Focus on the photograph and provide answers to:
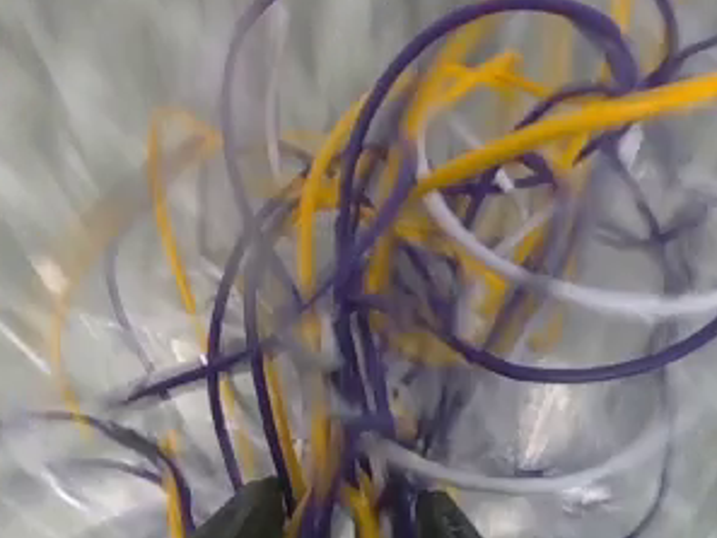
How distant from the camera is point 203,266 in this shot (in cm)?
23.0

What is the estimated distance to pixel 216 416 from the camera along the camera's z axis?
233mm

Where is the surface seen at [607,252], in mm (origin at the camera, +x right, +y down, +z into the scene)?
(61, -4, 231)

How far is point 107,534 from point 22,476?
2.5 cm

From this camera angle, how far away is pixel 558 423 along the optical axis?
235 millimetres

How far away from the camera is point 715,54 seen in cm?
22.8

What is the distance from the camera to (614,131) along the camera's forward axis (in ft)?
0.739

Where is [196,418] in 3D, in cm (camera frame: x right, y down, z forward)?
(-4.0, 3.7, 23.3)

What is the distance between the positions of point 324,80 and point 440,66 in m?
0.027

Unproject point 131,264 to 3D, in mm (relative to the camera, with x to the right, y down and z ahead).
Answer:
(-54, -1, 230)

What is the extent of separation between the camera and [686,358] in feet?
0.768

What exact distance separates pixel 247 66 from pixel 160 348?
7.0cm

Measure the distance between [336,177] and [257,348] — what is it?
4.3 centimetres

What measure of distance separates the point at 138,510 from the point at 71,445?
2.3 centimetres

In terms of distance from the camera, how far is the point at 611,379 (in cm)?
23.4

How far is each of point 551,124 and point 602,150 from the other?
0.067 feet

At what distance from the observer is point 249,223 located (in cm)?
22.9

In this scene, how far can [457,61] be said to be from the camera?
0.226m
